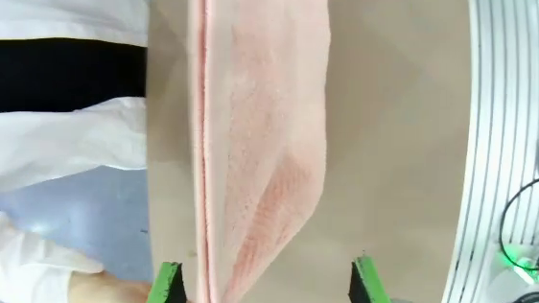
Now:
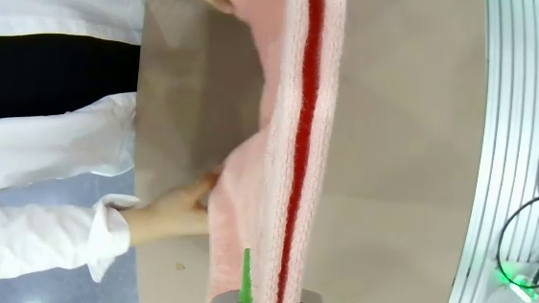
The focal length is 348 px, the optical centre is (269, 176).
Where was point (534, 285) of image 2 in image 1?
[538, 267]
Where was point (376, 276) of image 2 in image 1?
[374, 258]
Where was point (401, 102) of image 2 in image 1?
[389, 89]
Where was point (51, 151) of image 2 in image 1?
[66, 150]
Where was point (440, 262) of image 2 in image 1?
[436, 243]
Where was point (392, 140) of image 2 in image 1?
[382, 126]
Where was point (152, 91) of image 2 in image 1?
[159, 92]
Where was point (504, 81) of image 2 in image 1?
[498, 65]
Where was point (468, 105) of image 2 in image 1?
[455, 89]
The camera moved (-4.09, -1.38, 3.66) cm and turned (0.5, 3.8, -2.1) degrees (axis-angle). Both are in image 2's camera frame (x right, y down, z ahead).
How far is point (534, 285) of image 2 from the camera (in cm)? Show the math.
Match in image 1: (538, 267)
Lens distortion: too large to triangulate
Estimated depth ~ 55.9 cm
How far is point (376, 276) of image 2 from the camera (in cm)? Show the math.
Match in image 1: (374, 258)
Lens distortion: too large to triangulate
Estimated depth ~ 55.0 cm
